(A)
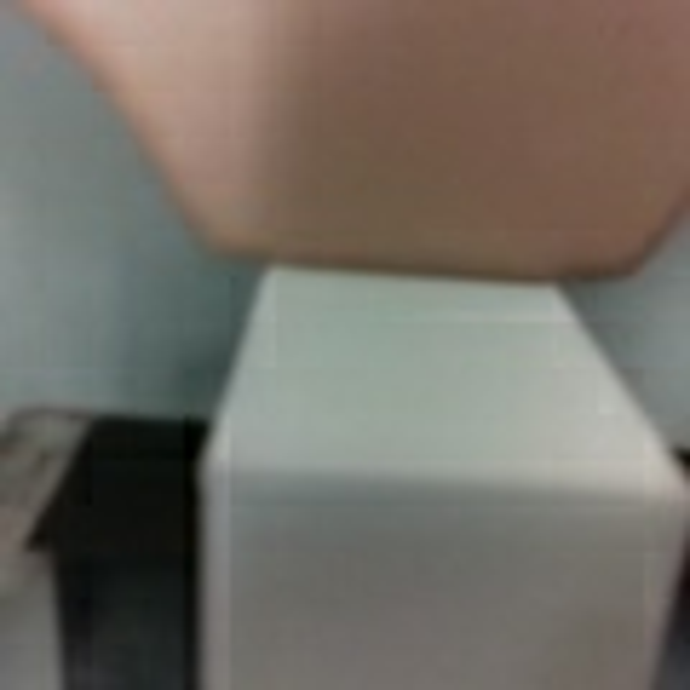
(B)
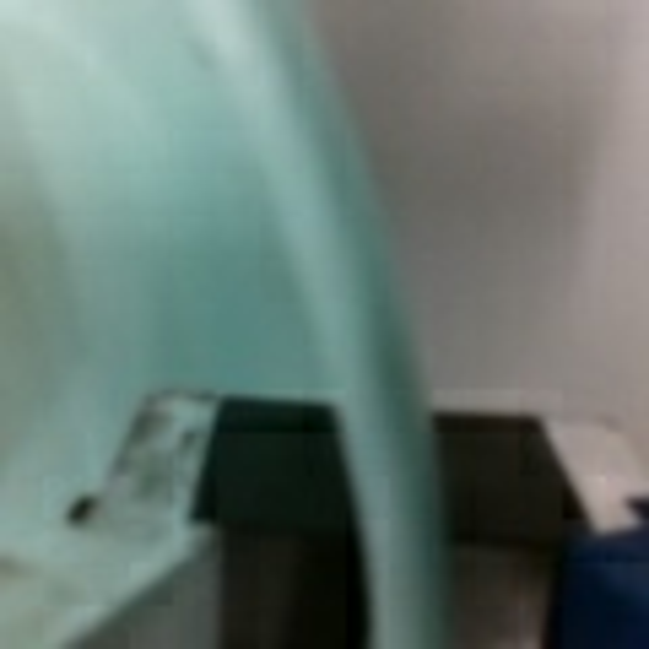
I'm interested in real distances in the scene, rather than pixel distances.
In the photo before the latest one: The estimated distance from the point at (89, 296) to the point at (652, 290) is 5.4cm.
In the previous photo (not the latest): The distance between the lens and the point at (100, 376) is 8.5cm.
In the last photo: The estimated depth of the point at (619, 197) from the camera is 15.7cm.
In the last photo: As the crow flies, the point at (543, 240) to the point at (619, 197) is 1.8cm.
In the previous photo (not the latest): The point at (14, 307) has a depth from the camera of 8.4cm.
